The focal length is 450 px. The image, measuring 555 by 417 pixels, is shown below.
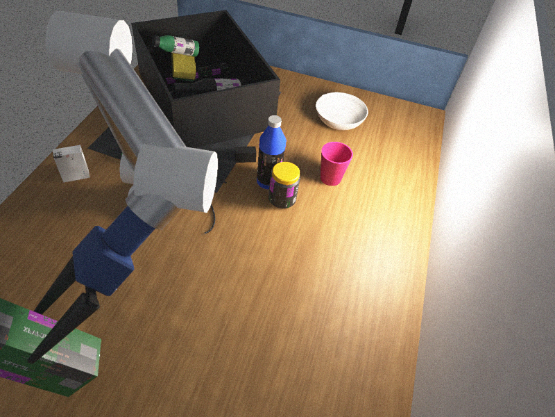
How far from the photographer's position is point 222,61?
153.9 cm

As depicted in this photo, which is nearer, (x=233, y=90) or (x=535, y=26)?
(x=535, y=26)

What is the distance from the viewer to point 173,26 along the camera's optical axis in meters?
1.386

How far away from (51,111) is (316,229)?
1.787 metres

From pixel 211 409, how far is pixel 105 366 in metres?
0.220

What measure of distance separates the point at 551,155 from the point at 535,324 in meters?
0.223

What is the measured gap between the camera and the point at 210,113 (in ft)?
3.904

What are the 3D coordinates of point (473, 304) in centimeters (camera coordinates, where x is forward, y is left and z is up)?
(68.8, -30.0, -14.7)

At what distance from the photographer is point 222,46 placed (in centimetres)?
151.4

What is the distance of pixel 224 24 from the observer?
57.39 inches

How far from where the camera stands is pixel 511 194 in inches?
26.26

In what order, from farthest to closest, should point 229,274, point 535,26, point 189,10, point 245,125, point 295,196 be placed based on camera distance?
point 189,10 > point 245,125 > point 295,196 > point 229,274 > point 535,26

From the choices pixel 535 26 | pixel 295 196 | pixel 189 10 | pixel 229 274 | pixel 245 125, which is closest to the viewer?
pixel 535 26

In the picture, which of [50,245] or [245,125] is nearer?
[50,245]

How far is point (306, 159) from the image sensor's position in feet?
4.158

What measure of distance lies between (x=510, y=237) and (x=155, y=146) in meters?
0.503

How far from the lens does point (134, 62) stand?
103.04 inches

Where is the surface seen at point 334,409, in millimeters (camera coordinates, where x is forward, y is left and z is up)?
(838, -107, -374)

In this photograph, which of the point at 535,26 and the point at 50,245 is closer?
the point at 535,26

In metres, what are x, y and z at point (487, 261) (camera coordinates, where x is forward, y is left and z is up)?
(0.684, -0.319, -0.081)

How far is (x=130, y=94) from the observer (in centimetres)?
62.5

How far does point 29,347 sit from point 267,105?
2.824 feet

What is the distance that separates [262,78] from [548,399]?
108.1 centimetres
